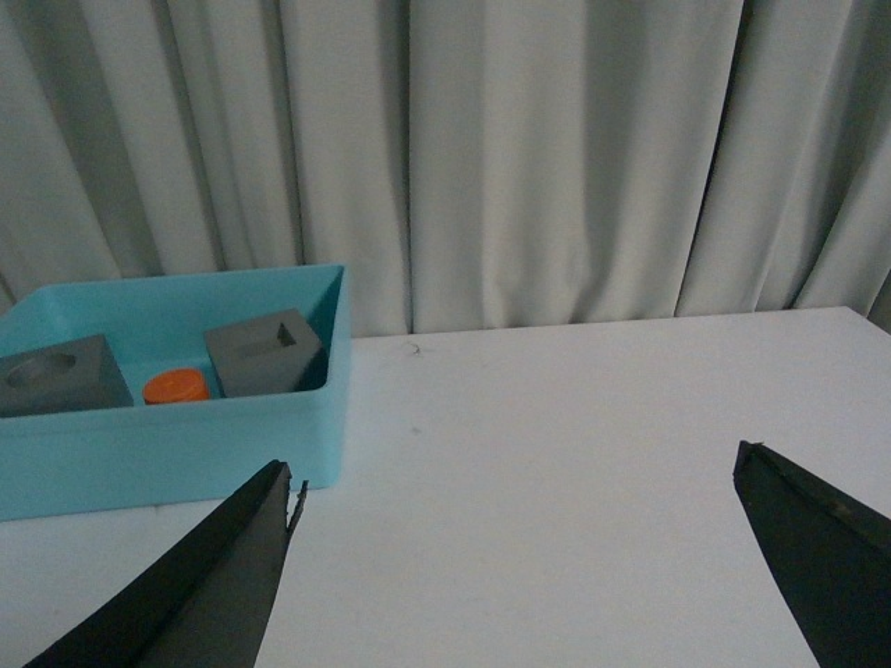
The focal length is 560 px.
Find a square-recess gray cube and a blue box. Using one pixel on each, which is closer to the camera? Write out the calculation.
Square-recess gray cube: at (270, 354), depth: about 47.4 cm
Blue box: at (85, 469), depth: about 40.9 cm
Depths: 40.9 < 47.4
Answer: blue box
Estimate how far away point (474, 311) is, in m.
0.650
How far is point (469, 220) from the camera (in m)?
0.576
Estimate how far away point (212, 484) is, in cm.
43.3
